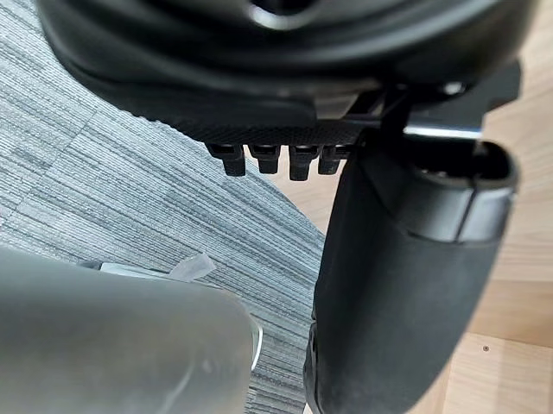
Depth to the spot at pixel (244, 201), please. [millimetres]
527
Camera distance of the spot at pixel (362, 15)? [millimetres]
38
Guess how far the spot at pixel (168, 268) is from the lens. [millimetres]
439
Which one is more in the foreground, the spot at pixel (226, 338) or the spot at pixel (537, 272)?
spot at pixel (226, 338)
Compared with the spot at pixel (204, 310), is the spot at pixel (368, 323) closer to the camera? Write 1 for yes and 0 for no.
1
Between the spot at pixel (226, 338) and the spot at pixel (362, 15), how far is it? [millimetres]
145
Please estimate how far the spot at pixel (168, 268) lies from the spot at pixel (537, 272). [millimetres]
523
